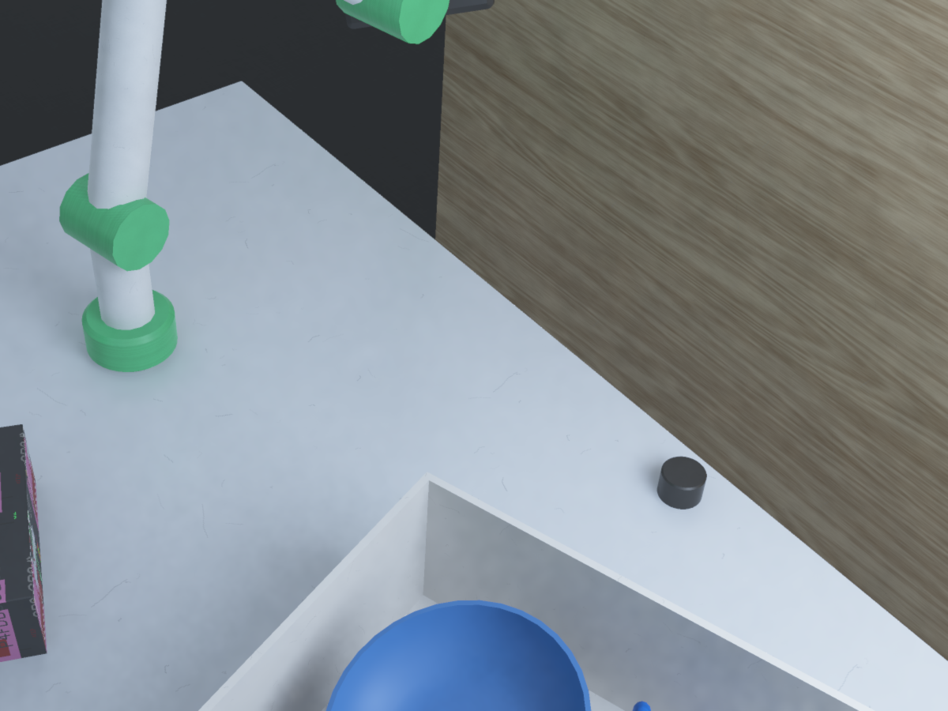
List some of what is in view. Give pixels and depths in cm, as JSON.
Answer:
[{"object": "cylinder", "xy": [682, 483], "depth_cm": 103.0}]

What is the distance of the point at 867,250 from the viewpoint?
1237 millimetres

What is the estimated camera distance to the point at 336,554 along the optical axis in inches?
39.12

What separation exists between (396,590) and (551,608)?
0.342 feet

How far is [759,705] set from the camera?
82.8cm

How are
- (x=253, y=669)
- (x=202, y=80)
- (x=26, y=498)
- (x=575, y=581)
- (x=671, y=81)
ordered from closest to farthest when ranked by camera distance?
(x=253, y=669) < (x=575, y=581) < (x=26, y=498) < (x=671, y=81) < (x=202, y=80)

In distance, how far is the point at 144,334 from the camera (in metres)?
1.098

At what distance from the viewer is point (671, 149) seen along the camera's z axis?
54.51 inches

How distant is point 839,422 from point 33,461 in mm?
745

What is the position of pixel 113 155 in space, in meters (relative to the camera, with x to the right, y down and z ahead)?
(-0.257, -0.143, 1.004)

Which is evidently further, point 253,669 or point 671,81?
point 671,81

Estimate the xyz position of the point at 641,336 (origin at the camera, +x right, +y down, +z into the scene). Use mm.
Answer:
(184, -21, 1546)

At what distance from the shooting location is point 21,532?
0.914m

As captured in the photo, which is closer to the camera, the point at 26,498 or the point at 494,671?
the point at 494,671

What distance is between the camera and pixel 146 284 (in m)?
1.087

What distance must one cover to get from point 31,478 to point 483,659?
1.249ft

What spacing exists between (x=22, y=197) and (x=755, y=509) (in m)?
0.707

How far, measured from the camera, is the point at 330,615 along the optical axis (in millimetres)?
844
